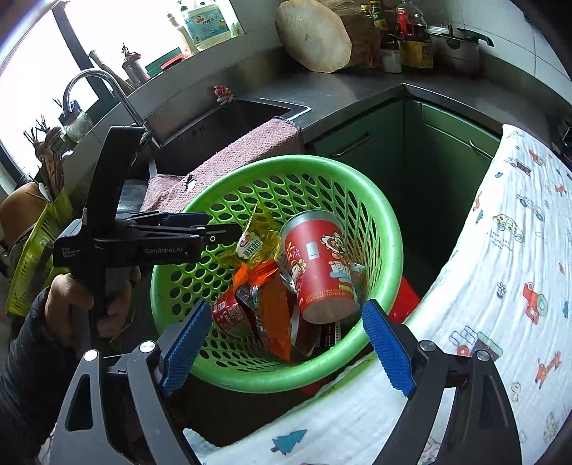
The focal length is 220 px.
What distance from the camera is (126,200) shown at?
45.3cm

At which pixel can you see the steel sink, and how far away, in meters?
(229, 122), 0.657 meters

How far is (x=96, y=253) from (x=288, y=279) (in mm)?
213

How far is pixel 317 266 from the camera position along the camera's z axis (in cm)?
22.3

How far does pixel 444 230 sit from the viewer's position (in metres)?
0.641

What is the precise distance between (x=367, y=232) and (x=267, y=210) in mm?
160

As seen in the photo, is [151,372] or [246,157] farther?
[246,157]

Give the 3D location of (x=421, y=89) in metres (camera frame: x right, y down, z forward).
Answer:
(0.352, -0.400, 0.382)

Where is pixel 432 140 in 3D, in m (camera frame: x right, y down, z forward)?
(0.417, -0.292, 0.471)

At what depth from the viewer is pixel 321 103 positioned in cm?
41.7

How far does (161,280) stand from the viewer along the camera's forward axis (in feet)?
0.759

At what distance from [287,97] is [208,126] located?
0.298 metres

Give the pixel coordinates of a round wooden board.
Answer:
[315,36]

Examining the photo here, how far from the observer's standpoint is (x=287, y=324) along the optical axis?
20.3 centimetres

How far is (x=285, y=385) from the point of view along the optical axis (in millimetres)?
132

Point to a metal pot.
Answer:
(454, 47)

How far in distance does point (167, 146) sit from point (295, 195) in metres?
0.551

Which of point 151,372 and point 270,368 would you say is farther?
point 270,368

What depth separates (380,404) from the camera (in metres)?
0.115

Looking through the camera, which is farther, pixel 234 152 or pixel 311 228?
pixel 234 152
